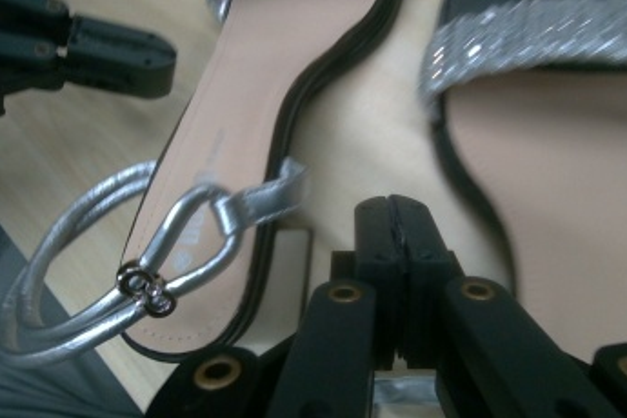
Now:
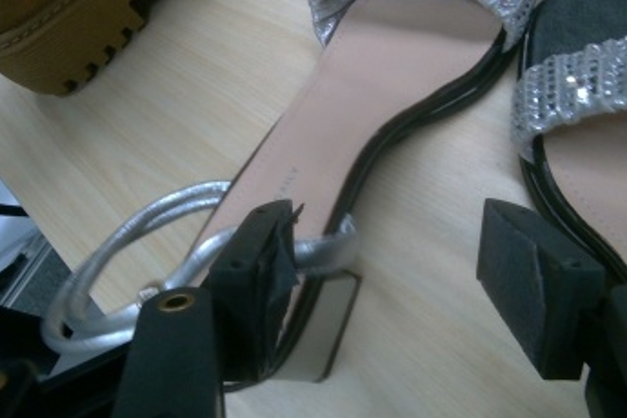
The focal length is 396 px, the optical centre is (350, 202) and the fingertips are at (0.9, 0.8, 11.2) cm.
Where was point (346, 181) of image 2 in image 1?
[273, 135]
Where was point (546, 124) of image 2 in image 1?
[440, 84]
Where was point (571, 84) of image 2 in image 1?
[465, 45]
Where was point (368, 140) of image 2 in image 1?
[285, 96]
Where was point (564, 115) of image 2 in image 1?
[456, 75]
